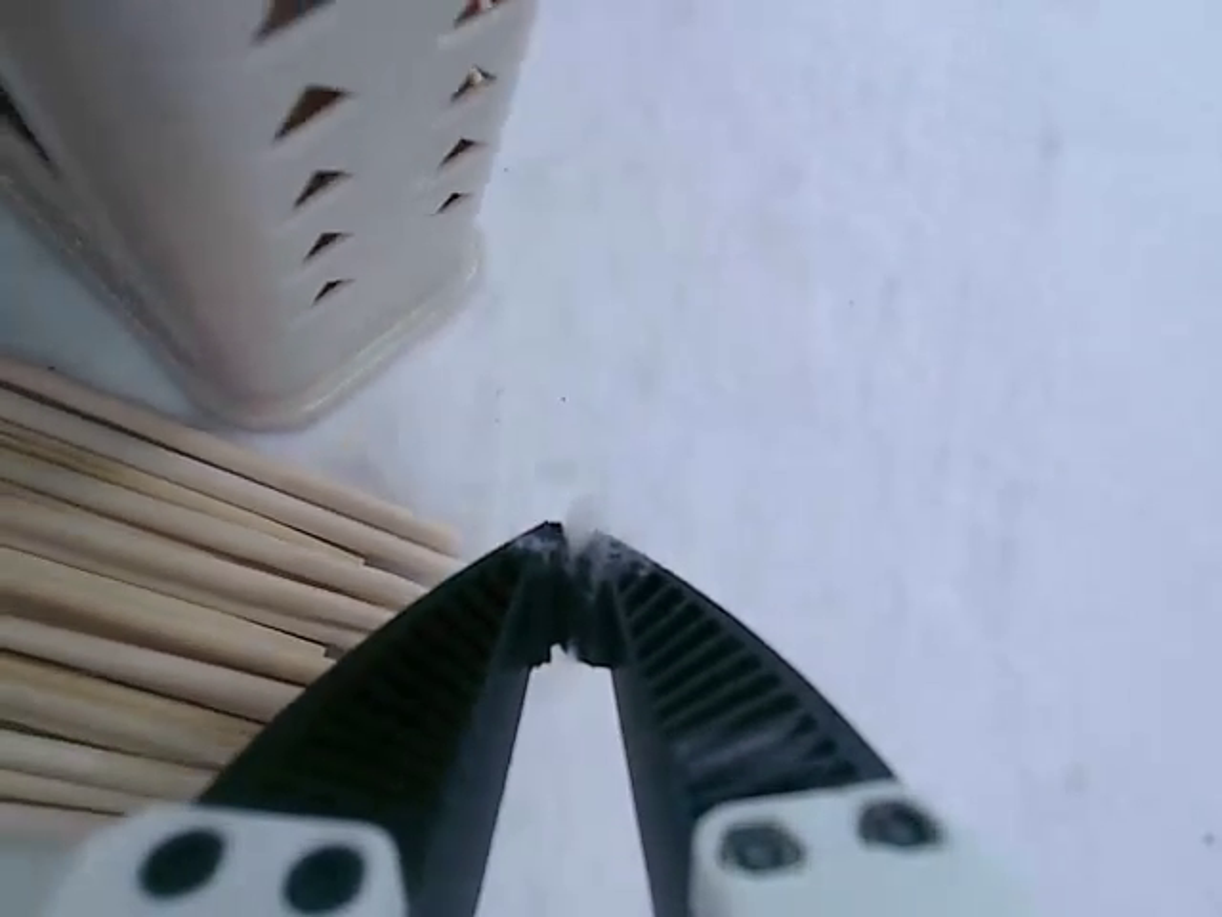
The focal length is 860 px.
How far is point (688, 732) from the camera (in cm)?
9.5
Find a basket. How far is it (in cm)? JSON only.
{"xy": [285, 191], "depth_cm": 11.5}
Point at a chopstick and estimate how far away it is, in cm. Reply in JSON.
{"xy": [153, 612], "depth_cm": 16.2}
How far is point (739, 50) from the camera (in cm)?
24.8
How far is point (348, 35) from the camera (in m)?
0.098
